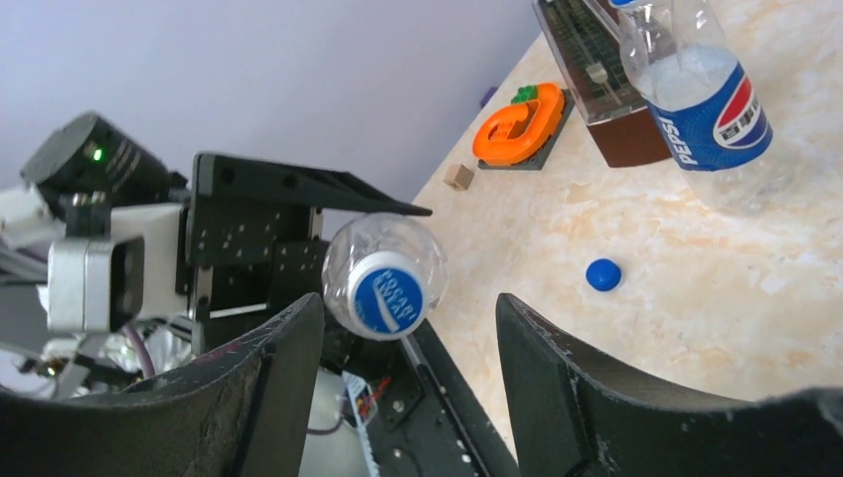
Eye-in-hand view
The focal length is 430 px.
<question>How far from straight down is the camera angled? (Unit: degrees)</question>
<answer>60</answer>
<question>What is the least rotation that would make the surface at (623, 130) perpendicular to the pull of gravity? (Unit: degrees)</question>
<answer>81</answer>
